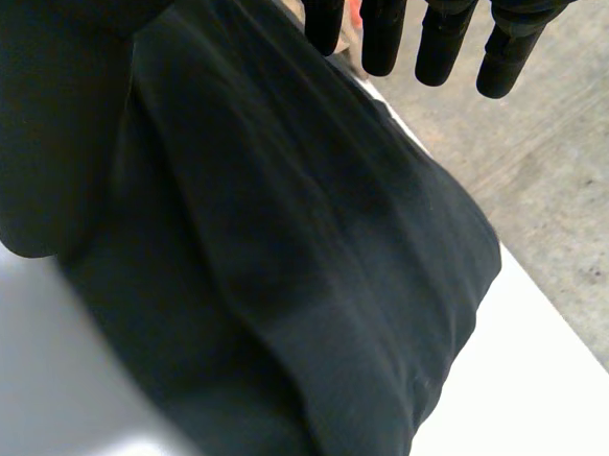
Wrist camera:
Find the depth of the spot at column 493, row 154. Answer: It's about 683 mm away.
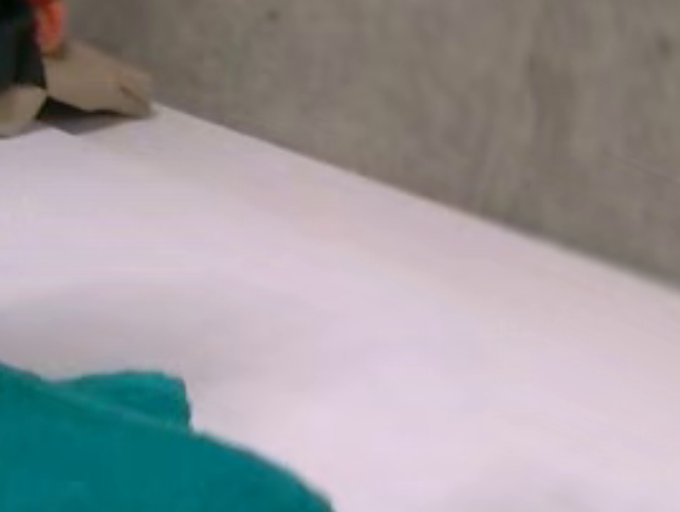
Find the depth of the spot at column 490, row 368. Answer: It's about 464 mm away.
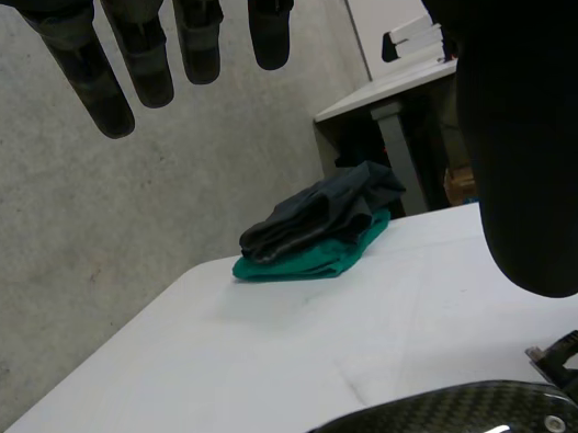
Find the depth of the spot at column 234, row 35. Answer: It's about 1359 mm away.
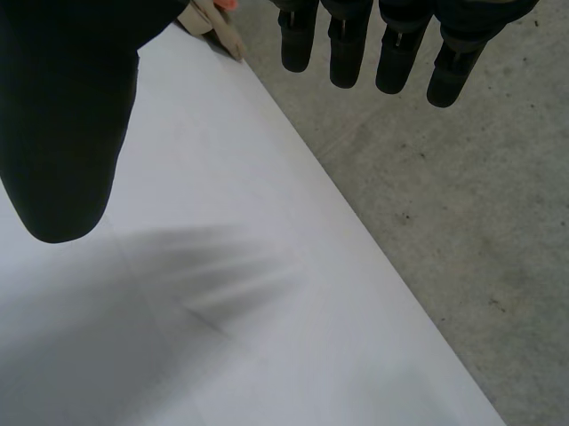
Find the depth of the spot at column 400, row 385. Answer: It's about 384 mm away.
